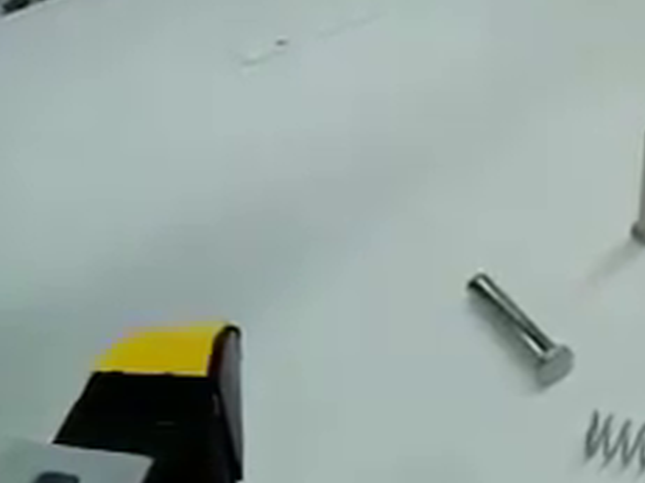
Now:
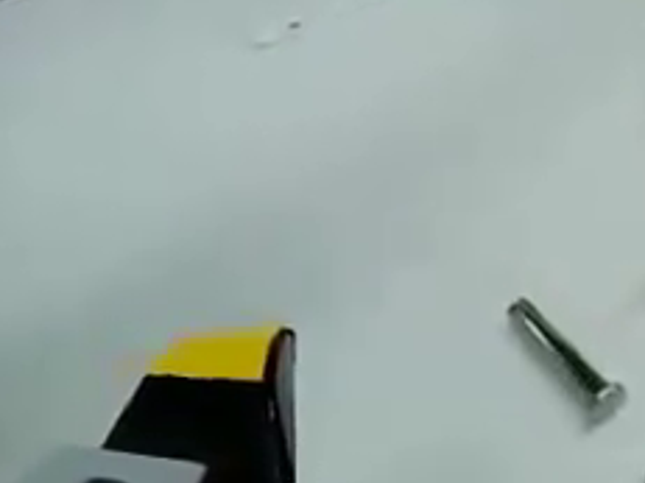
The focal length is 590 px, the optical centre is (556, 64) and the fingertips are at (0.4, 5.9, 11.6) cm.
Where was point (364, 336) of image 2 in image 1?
[332, 311]
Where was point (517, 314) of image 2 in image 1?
[475, 288]
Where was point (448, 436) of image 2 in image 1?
[406, 396]
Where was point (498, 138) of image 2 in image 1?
[467, 139]
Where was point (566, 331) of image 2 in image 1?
[518, 301]
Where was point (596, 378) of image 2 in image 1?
[544, 340]
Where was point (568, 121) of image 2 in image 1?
[533, 124]
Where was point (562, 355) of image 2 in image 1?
[513, 321]
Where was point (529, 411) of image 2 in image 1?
[482, 377]
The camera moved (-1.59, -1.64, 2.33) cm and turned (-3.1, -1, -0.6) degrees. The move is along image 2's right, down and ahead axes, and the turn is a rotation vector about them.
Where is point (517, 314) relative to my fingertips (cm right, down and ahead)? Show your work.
In image 1: (475, 288)
Lens distortion: large, but it mostly cancels out here
With the camera's turn undone = (475, 288) rotated by (3.1, 1, 0.6) degrees = (485, 251)
Parallax in y = 251 − 314 = -63 px
Pixels from centre = 251 − 64 = 187 px
Depth = (focal length × move down − pixels from centre × move ahead) ÷ parallax = (590 × (-1.64) − 187 × 2.33) ÷ (-63) = (-967.6 − 435.71) ÷ (-63) = -1403.31 ÷ (-63) = 22.3 cm
Right of the camera ≈ -1.6 cm
Down from the camera ≈ 10.0 cm
Offset = (right, down, depth) − fingertips = (-1.6, 10.0, 22.3) − (0.4, 5.9, 11.6) = (-2.0, 4.1, 10.7) cm
Would closing now pinch that exact spot? no
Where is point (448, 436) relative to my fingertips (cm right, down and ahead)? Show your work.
In image 1: (406, 396)
Lens distortion: too large to triangulate
Estimated depth ≈ 17.2 cm
Right of the camera ≈ -3.7 cm
Down from the camera ≈ 12.9 cm
Offset = (right, down, depth) − fingertips = (-3.7, 12.9, 17.2) − (0.4, 5.9, 11.6) = (-4.1, 7.0, 5.6) cm
Would closing now pinch that exact spot? no
